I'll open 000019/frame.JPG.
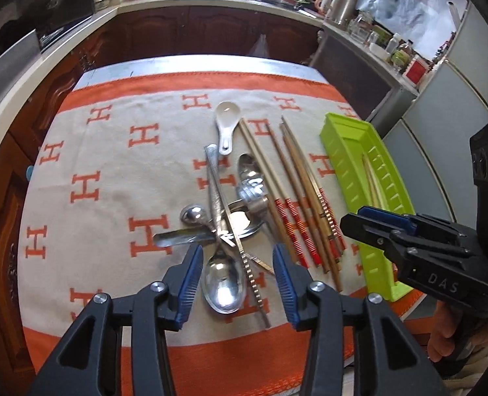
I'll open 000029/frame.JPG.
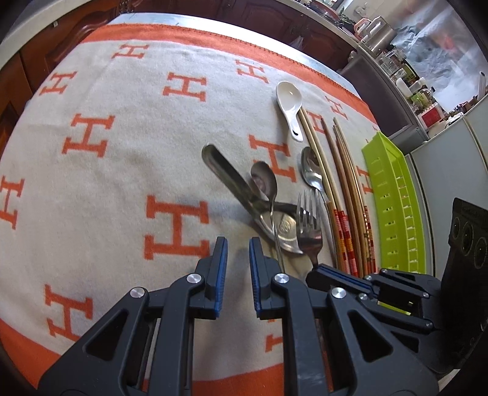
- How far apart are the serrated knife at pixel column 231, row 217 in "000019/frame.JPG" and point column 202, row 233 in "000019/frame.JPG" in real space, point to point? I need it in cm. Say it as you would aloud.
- Three centimetres
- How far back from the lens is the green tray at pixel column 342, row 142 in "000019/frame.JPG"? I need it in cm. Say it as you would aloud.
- Twenty-six centimetres
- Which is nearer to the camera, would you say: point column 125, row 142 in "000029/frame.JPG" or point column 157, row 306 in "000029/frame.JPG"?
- Point column 157, row 306 in "000029/frame.JPG"
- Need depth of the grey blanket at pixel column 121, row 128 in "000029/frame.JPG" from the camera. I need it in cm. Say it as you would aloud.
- Thirteen centimetres
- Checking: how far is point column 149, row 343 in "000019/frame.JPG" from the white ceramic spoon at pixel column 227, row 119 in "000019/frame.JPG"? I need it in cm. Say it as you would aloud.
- Twenty-nine centimetres
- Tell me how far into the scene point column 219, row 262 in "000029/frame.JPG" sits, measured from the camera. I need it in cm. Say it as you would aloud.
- Nine centimetres
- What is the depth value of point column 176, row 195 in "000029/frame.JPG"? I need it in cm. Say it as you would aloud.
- Thirteen centimetres
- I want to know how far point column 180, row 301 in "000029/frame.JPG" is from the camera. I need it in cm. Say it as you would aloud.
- Six centimetres
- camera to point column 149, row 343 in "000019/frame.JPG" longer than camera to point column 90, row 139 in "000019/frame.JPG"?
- No
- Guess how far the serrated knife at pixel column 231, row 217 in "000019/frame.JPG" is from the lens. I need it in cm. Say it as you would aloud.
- Twenty-one centimetres
